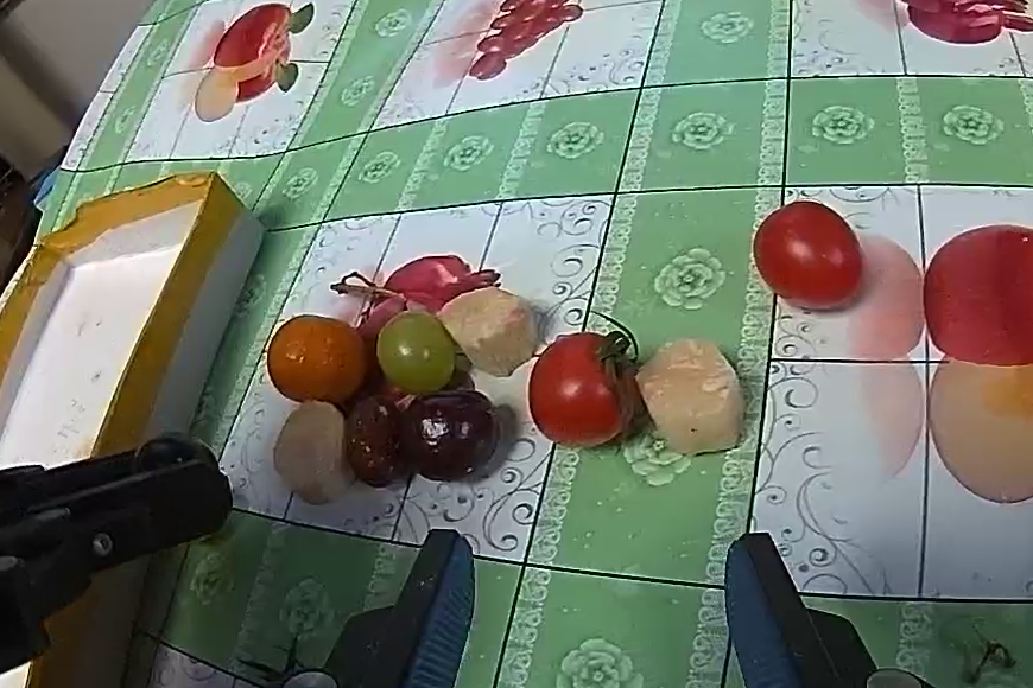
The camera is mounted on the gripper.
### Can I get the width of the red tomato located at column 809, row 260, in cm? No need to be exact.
Roughly 3 cm.

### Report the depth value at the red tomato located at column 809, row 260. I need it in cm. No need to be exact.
I'd estimate 20 cm.

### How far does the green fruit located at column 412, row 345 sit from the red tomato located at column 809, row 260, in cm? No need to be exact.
That's roughly 12 cm.

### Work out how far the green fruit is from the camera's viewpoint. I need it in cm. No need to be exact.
The green fruit sits about 23 cm away.

